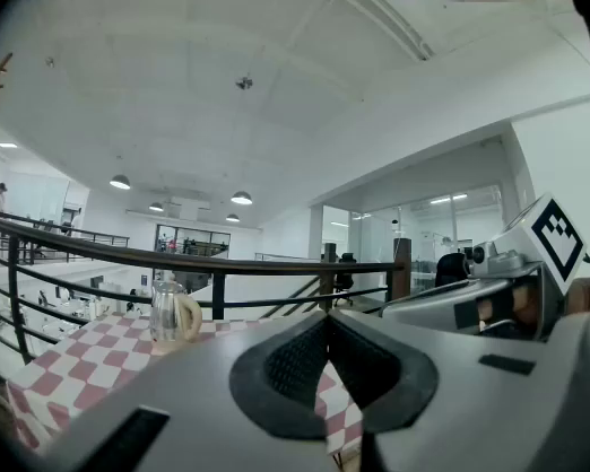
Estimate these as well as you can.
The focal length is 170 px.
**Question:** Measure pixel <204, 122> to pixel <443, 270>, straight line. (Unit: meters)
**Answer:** Around 4.604 meters.

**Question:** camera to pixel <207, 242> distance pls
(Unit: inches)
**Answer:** Around 237.3 inches.

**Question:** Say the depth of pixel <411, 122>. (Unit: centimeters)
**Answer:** Around 138.2 centimeters.

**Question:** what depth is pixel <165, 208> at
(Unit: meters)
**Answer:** Around 5.481 meters.

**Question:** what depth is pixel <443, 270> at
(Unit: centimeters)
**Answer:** Around 103.6 centimeters.

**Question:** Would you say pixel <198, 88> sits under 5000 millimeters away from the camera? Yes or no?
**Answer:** Yes.

